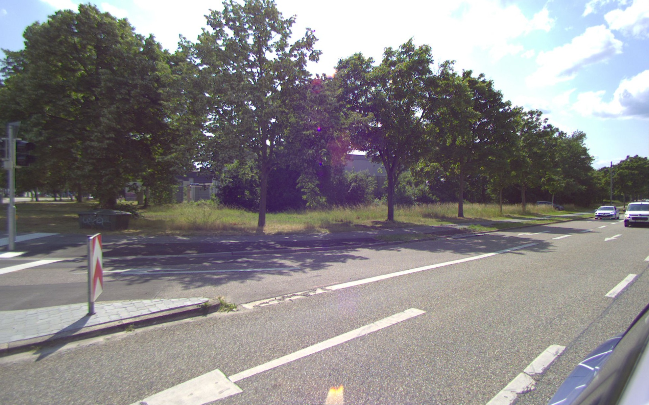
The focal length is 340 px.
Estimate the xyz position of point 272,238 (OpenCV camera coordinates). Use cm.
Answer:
(-181, 148, 1288)

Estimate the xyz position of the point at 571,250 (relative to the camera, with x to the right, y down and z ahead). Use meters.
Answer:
(8.38, 1.69, 11.21)

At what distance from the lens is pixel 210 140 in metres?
13.5

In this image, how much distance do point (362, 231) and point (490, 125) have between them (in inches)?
673

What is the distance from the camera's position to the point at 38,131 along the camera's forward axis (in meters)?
15.4

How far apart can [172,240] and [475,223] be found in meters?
19.6

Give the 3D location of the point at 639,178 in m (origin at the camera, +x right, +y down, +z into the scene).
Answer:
(68.83, -4.24, 72.43)

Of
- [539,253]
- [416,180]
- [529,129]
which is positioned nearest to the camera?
[539,253]

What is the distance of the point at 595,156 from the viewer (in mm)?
73478

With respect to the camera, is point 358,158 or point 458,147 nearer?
point 458,147

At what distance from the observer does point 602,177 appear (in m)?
79.7

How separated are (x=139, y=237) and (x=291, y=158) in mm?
6699

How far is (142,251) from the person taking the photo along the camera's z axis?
10058 mm

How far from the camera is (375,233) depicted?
53.4 feet

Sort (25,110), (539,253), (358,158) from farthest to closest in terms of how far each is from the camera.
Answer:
(358,158), (25,110), (539,253)

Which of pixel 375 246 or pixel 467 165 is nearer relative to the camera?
pixel 375 246

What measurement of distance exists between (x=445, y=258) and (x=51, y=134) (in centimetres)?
1844

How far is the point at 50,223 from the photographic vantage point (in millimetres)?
16079

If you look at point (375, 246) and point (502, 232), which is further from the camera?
point (502, 232)

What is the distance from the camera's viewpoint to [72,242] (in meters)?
10.9

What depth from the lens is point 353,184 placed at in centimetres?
4284

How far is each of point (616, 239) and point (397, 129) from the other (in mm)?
10934

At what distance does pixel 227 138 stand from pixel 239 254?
551cm
